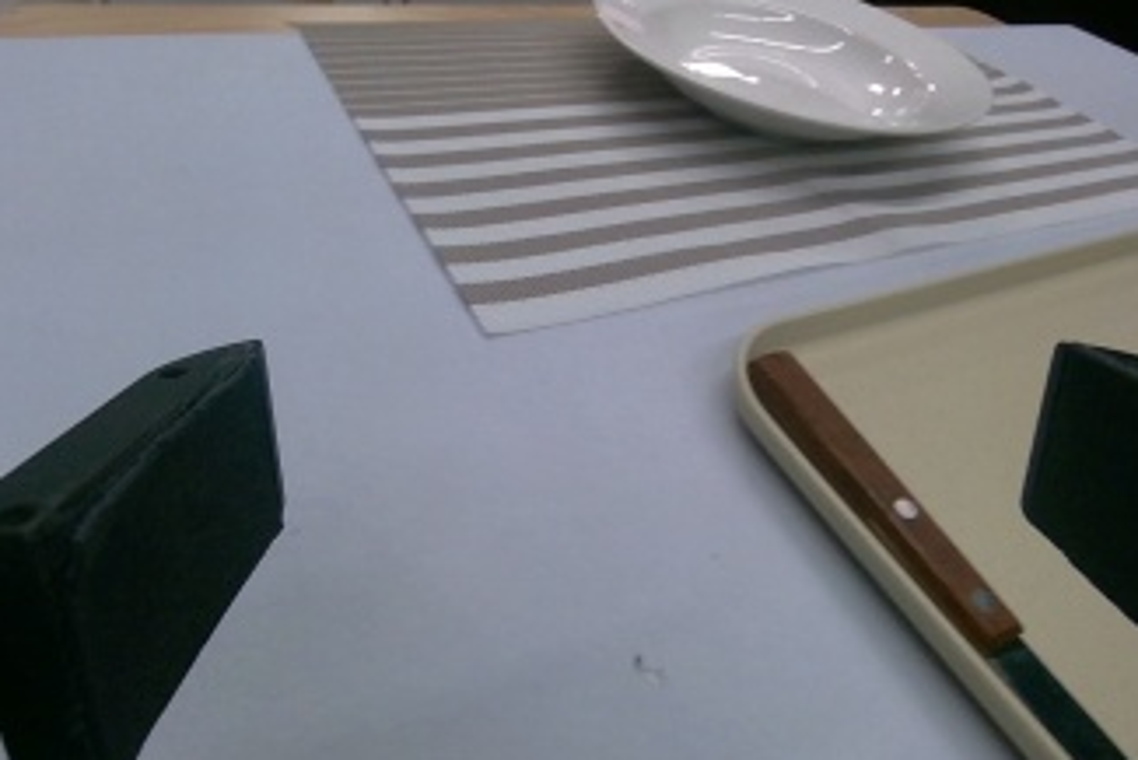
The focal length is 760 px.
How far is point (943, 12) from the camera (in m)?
0.705
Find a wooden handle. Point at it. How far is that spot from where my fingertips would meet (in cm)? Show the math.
Where the fingertips would meet: pixel (639, 367), depth ≈ 11.2 cm
Wooden handle: pixel (803, 415), depth ≈ 21.5 cm
Ahead = object depth - fingertip depth = 21.5 - 11.2 = 10.3 cm
Right of the fingertips ≈ 5.6 cm
Down from the fingertips ≈ 1.5 cm
Straight-line distance = sqrt(ahead^2 + right^2 + down^2) = sqrt(10.3^2 + 5.6^2 + 1.5^2) = 11.8 cm
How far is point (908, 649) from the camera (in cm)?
18.2
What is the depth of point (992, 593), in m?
0.181
